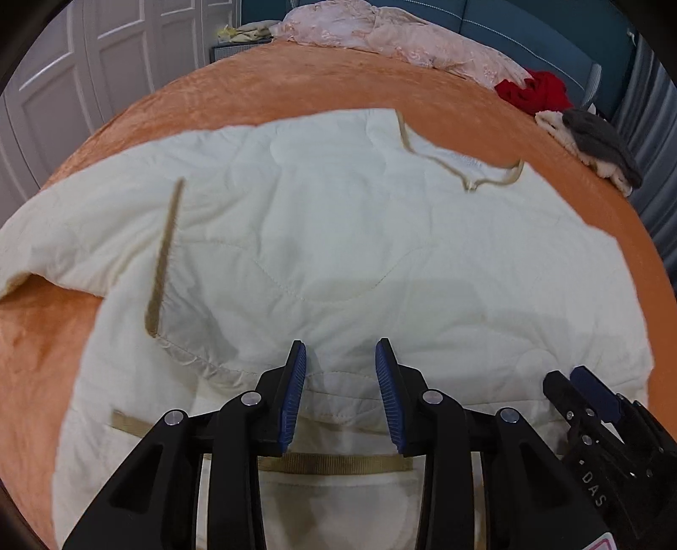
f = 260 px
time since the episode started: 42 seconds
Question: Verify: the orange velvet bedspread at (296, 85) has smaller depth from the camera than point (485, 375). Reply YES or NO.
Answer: NO

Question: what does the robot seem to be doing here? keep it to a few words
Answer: folding a piece of clothing

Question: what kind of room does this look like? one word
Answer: bedroom

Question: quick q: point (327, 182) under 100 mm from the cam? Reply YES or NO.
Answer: NO

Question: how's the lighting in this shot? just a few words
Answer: fairly dim, indoor light

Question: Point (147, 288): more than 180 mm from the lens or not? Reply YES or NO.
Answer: NO

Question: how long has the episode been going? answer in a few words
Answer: 42 seconds

